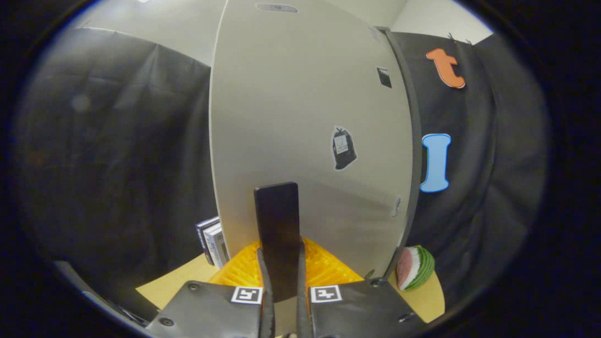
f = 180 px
Which is closer: the point at (249, 141), the point at (343, 129)? Reply in plain English. I'd say the point at (249, 141).
Which is closer: the point at (286, 215), the point at (318, 77)? Reply in plain English. I'd say the point at (286, 215).
Which is closer: the point at (320, 84), the point at (314, 251)? Reply in plain English. I'd say the point at (314, 251).
